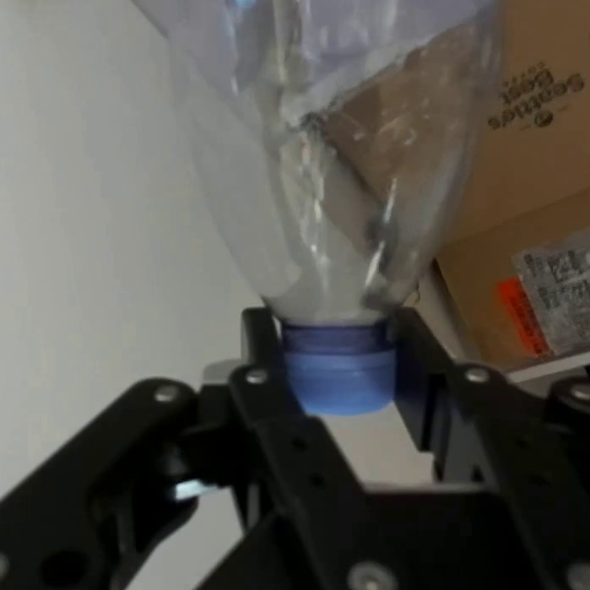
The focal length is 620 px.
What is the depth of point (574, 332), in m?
0.434
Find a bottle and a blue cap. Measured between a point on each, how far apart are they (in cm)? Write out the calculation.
Bottle: pixel (327, 198), depth ≈ 14.5 cm
Blue cap: pixel (338, 356), depth ≈ 15.4 cm
Gap in the image plane ≈ 3.8 cm
Depth gap = 15.4 − 14.5 = 0.9 cm
Distance = √(gap in the image plane² + depth gap²) = √(3.8² + 0.9²) = 3.9 cm
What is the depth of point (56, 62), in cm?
27.0
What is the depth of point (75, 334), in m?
0.238
